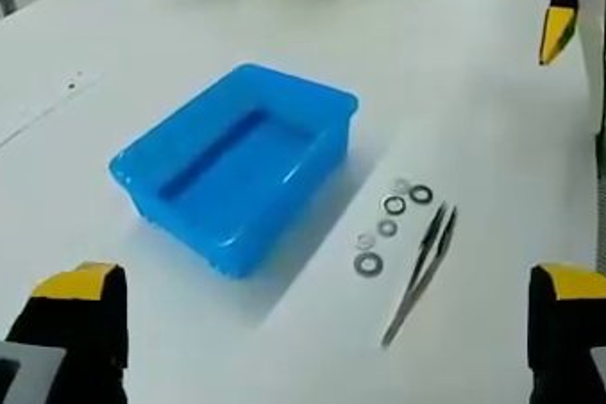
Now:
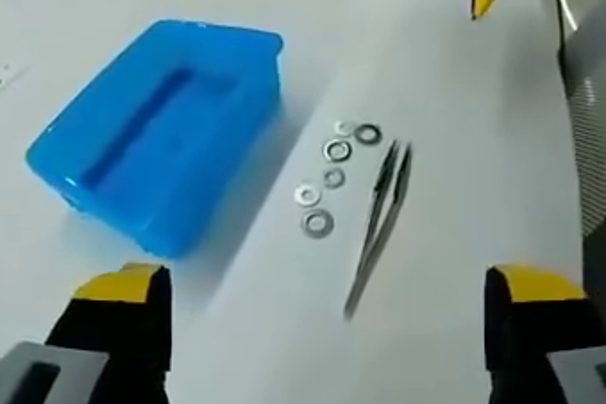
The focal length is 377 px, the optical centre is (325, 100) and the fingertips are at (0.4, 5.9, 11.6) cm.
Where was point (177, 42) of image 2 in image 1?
[259, 86]
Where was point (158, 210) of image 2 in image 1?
[229, 233]
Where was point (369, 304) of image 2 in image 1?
[404, 340]
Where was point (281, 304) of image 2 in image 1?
[328, 331]
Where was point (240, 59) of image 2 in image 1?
[316, 112]
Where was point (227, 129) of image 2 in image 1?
[304, 174]
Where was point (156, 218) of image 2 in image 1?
[226, 241]
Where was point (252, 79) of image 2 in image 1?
[326, 132]
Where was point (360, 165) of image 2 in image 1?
[411, 219]
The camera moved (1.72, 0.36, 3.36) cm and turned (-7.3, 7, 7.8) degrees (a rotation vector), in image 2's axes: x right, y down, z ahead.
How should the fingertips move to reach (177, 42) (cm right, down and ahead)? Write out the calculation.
In image 1: (259, 86)
Lens distortion: too large to triangulate
Depth: about 29.7 cm
Right of the camera: about -12.4 cm
Down from the camera: about -4.9 cm
Offset = (right, down, depth) - fingertips = (-12.4, -4.9, 29.7) - (0.4, 5.9, 11.6) = (-12.8, -10.8, 18.1) cm
Between the fingers? no
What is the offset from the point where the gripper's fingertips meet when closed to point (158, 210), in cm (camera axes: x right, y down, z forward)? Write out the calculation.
In image 1: (229, 233)
Lens distortion: too large to triangulate
Depth: about 16.2 cm
Right of the camera: about -8.0 cm
Down from the camera: about 5.2 cm
Offset = (right, down, depth) - fingertips = (-8.0, 5.2, 16.2) - (0.4, 5.9, 11.6) = (-8.4, -0.7, 4.6) cm
Between the fingers? no
